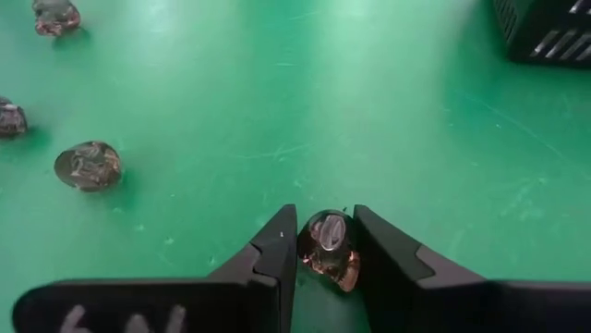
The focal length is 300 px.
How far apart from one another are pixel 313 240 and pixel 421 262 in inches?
1.24

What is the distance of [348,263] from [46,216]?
0.377ft

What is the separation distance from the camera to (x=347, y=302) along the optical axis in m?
0.09

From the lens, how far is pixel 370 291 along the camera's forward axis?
8.5 cm

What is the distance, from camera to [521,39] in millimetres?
142

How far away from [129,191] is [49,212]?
34 mm

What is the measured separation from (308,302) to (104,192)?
8.1 cm

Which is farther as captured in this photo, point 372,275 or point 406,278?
point 372,275

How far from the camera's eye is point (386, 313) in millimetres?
74

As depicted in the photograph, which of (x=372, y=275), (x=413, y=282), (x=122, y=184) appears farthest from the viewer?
(x=122, y=184)

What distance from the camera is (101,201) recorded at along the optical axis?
10.6 cm

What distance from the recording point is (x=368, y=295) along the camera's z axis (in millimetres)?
85

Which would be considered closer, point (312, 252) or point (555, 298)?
point (555, 298)

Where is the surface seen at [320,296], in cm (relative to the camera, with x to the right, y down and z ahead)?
(0.7, 3.8, 8.9)

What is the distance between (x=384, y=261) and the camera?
0.07 metres

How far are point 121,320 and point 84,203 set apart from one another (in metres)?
0.09

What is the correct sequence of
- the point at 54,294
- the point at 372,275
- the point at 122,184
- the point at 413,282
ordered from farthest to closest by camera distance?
the point at 122,184 > the point at 372,275 > the point at 413,282 > the point at 54,294

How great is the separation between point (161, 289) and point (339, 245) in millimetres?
59

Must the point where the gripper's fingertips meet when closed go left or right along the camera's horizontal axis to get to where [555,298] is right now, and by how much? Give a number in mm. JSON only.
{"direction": "right", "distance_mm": 20}

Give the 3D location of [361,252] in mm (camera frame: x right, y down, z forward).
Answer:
(19, 26, 91)

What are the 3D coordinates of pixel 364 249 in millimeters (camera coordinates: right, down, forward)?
(19, 24, 88)

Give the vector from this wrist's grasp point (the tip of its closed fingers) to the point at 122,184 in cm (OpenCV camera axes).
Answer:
(-7.5, -1.2, 0.1)

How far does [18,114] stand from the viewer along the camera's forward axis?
0.11 metres

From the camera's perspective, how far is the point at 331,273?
0.09 meters

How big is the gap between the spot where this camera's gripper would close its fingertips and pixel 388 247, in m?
0.04

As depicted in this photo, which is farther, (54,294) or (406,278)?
(406,278)
